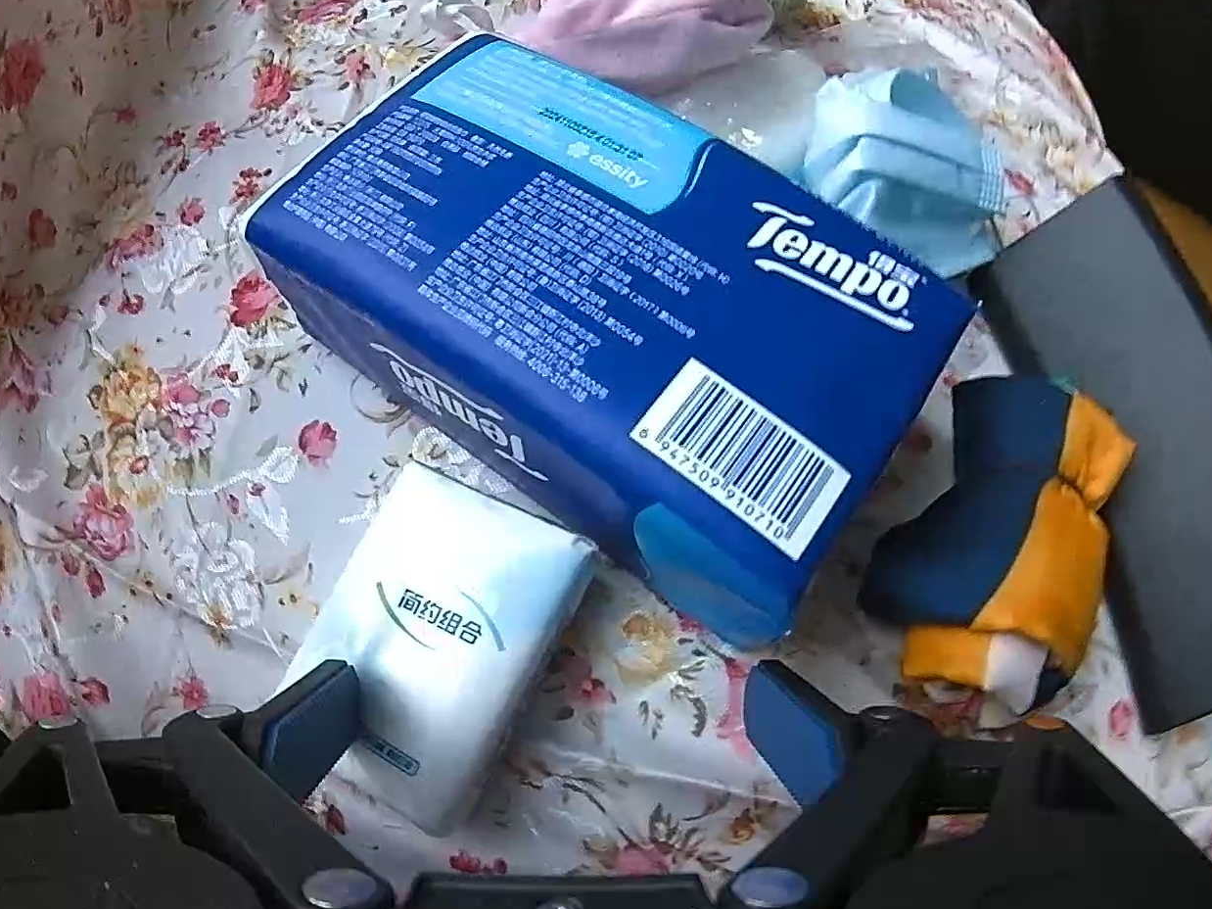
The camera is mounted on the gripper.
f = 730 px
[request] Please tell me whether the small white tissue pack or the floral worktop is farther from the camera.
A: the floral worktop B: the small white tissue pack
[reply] A
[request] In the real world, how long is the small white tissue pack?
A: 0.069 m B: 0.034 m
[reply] A
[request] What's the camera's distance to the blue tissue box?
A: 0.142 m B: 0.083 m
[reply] A
